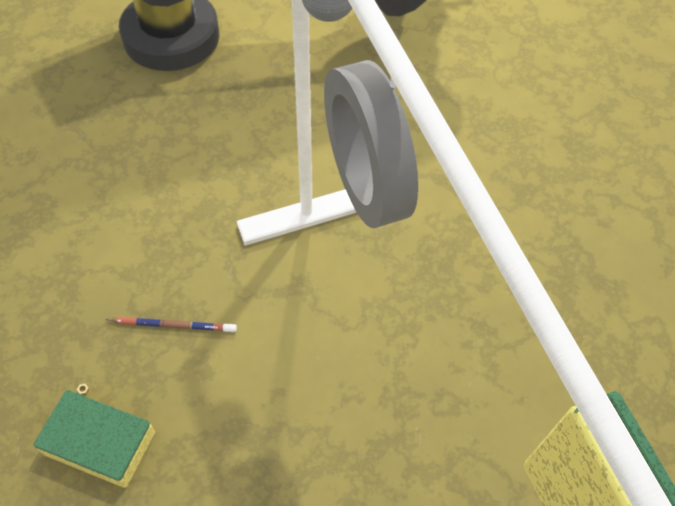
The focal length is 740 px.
Prompt: Of the pen at (174, 324) and pixel (178, 29), is the latter farther from the camera? True or false?
Response: true

Prompt: Checking: how far is pixel (389, 206) from my camera right now?
Response: 46.3 cm

Prompt: I'm trying to figure out if the sponge at (95, 438) or pixel (387, 308) is closer to the camera. Which?
Response: the sponge at (95, 438)

Prompt: Find how much deeper pixel (559, 161) is than pixel (300, 142) in this image.
Response: 17.4 cm

Prompt: I'm trying to figure out if pixel (285, 225) or pixel (121, 434) is closer to the camera. Which?
Response: pixel (121, 434)

Prompt: Distance, the pen at (174, 324) to pixel (285, 225)?
Response: 16.8 cm

